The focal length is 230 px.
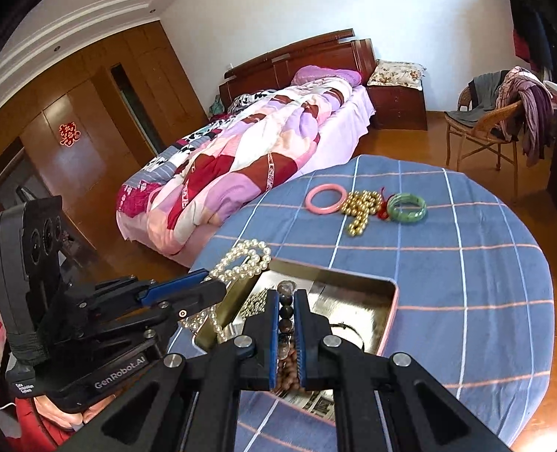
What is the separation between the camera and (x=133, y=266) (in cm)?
180.8

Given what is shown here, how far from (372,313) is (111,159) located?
3.258 metres

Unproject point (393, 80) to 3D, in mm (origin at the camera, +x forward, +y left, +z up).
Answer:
(1497, -978, 1277)

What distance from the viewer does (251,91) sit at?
8.120 ft

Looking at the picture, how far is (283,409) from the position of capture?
182 mm

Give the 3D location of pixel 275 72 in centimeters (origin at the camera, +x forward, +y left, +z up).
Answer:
(217.4, 4.3, 175.1)

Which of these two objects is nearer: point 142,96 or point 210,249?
point 210,249

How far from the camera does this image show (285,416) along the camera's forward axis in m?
0.174

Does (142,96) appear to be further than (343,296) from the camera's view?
Yes

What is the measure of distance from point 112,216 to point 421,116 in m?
3.641

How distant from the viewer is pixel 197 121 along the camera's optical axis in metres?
3.267

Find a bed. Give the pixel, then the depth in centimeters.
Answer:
[266,145], 94.3 centimeters

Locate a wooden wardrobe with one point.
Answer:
[95,123]

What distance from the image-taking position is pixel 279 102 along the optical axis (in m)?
1.573

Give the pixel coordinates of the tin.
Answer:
[388, 297]

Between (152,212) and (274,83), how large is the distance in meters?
2.066

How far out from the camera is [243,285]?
31.4 cm

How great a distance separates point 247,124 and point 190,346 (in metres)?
1.238

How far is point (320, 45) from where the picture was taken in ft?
5.739

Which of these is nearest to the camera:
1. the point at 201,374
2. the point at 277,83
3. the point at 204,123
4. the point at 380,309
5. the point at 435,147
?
the point at 201,374
